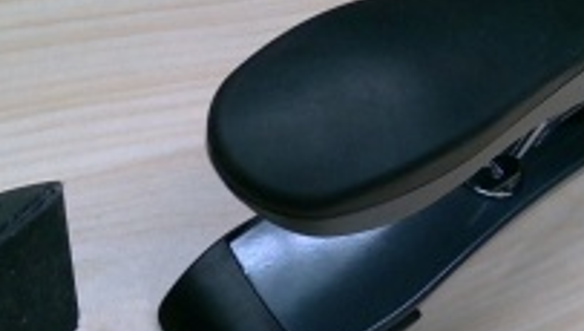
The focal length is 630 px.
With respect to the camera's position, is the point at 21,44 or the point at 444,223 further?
the point at 21,44

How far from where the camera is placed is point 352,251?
17.9cm

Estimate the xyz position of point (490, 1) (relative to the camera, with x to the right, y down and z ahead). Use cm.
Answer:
(3.7, -3.1, 11.7)

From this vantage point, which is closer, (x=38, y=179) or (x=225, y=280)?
(x=225, y=280)

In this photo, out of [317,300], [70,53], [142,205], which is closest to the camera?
[317,300]

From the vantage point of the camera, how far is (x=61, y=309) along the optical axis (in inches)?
3.75

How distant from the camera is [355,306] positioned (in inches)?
6.69

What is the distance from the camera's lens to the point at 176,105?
0.714 feet

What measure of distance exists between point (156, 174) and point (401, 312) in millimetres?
88

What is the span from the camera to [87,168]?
20.2 centimetres

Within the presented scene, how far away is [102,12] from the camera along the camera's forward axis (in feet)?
0.779

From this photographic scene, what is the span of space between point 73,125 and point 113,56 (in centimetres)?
3.2

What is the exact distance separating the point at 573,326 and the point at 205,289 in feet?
0.369

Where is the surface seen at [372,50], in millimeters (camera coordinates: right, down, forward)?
(14, -19, 105)

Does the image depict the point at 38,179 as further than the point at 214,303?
Yes

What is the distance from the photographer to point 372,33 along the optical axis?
10.7 cm

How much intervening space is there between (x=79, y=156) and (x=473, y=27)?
13.7 cm

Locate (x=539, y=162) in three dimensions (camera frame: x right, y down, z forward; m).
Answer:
(0.082, -0.001, 0.203)

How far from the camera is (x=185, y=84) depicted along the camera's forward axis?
223 mm

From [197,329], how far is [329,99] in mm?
95

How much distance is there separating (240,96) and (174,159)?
0.366 feet

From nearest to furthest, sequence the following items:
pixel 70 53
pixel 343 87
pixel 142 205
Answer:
pixel 343 87, pixel 142 205, pixel 70 53

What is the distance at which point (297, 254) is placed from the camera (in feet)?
0.580
